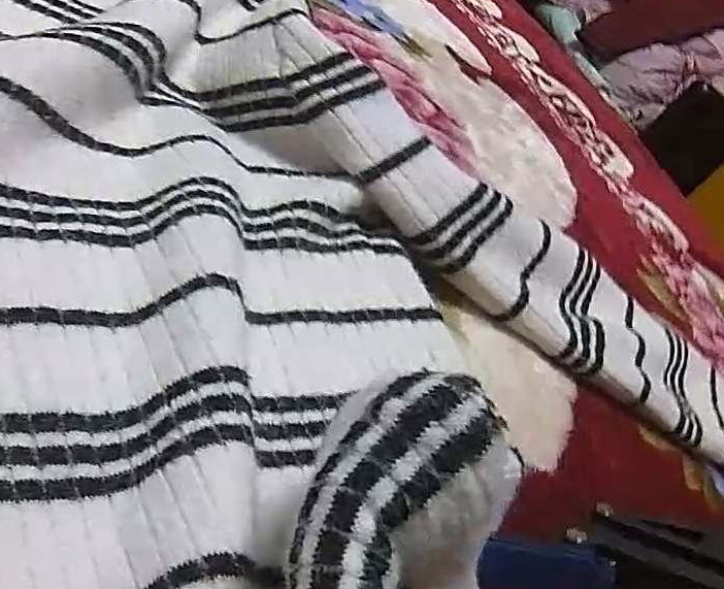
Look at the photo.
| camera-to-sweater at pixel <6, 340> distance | 7.4 inches |
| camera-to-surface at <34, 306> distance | 7.9 inches |
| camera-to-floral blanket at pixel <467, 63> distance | 27.0 inches |
